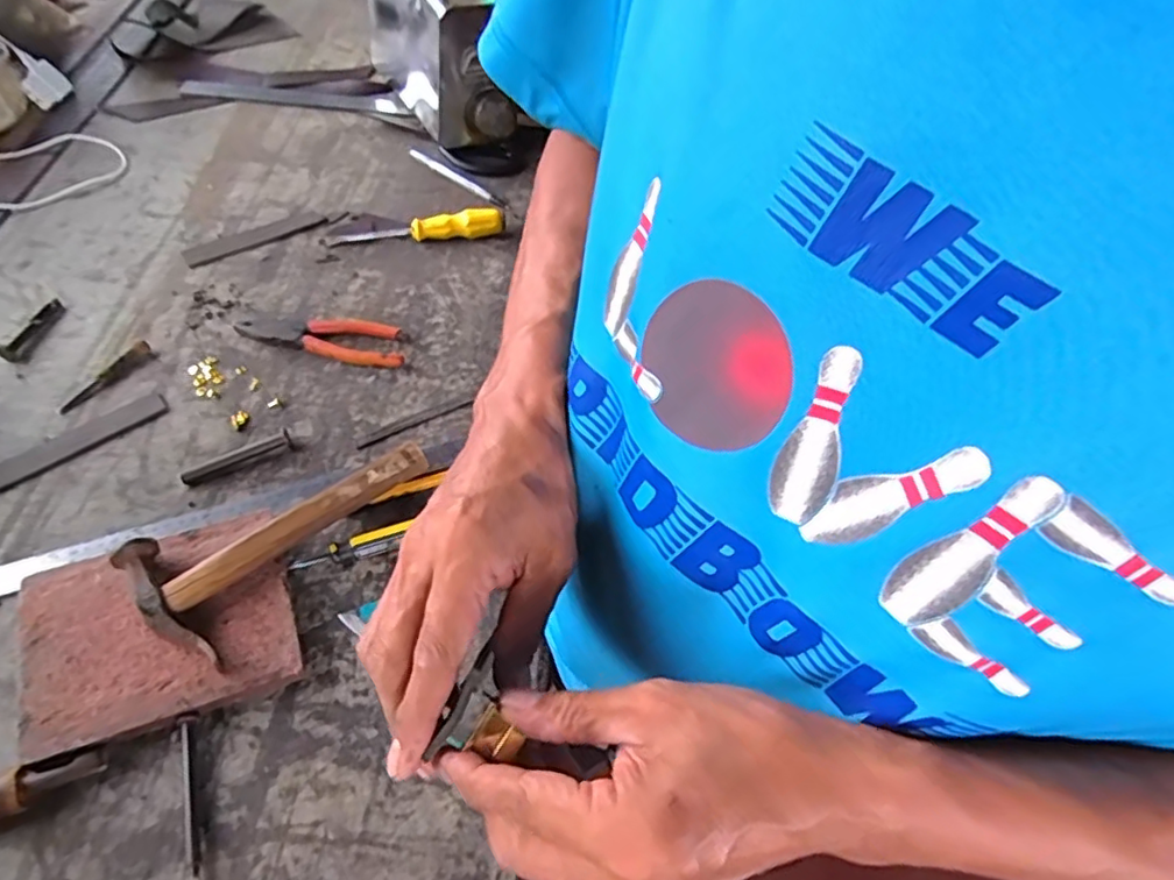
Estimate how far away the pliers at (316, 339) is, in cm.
68.4
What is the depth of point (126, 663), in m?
0.494
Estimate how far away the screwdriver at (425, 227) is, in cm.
77.0
